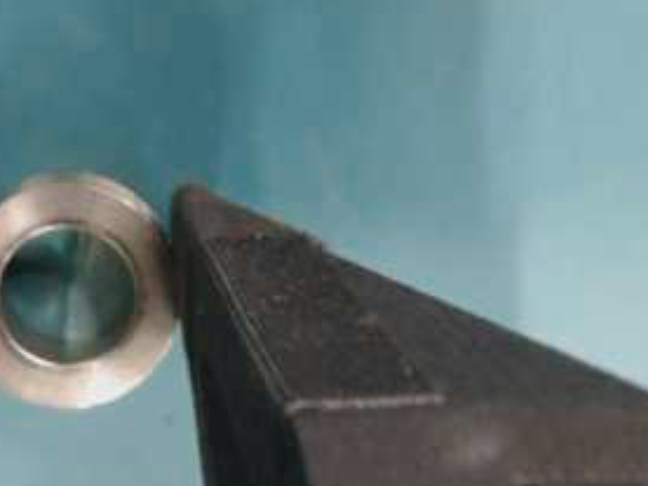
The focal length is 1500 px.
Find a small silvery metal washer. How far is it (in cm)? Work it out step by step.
Position in the image: (64, 268)
Edge pixels: (49, 177), (78, 406)
Apparent size = sqrt((78 - 49)^2 + (406 - 177)^2) = 231 px
True size: about 2.2 cm
Depth = focal length * true size / apparent size = 1500 * 2.2 / 231 = 14.3 cm
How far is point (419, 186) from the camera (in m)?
0.15
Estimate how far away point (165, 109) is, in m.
0.15
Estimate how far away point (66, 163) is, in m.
0.15
